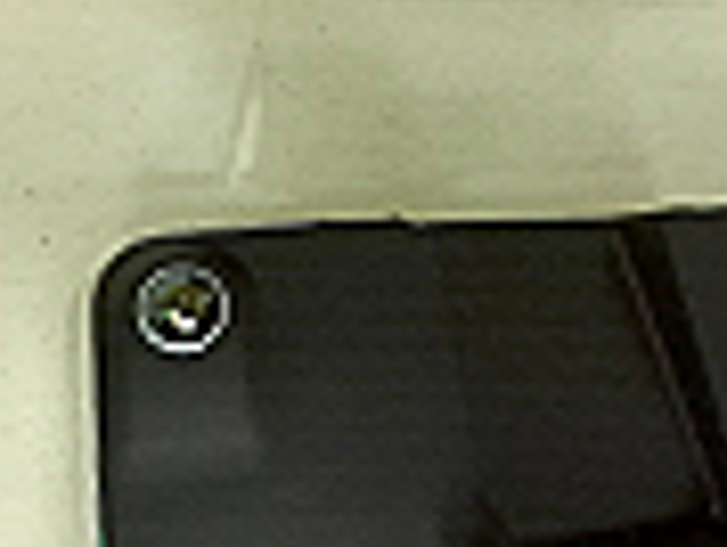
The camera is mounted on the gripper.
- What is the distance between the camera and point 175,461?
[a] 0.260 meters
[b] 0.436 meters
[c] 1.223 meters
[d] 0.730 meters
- [b] 0.436 meters
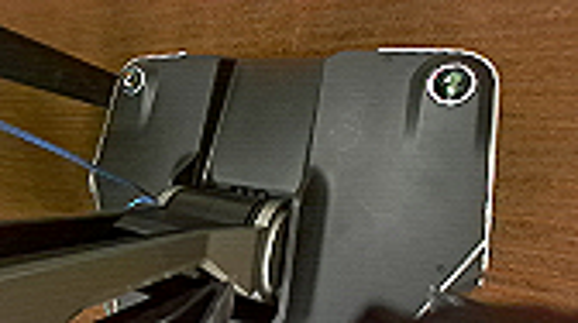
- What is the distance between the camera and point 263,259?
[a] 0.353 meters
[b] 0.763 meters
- [a] 0.353 meters
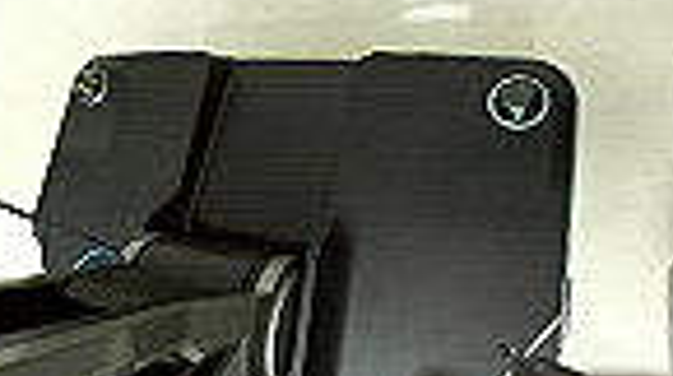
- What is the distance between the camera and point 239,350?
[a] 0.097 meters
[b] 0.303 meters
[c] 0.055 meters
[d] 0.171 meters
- [b] 0.303 meters
